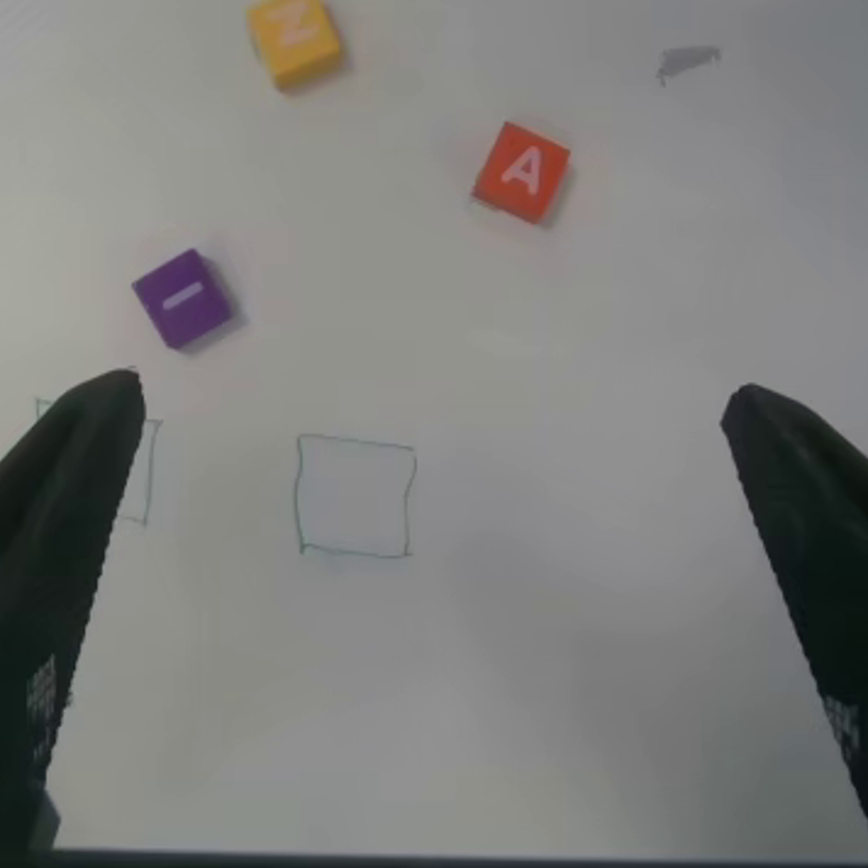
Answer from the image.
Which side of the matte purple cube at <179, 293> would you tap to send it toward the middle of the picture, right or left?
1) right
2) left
2) left
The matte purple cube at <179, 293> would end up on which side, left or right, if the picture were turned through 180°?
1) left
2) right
2) right
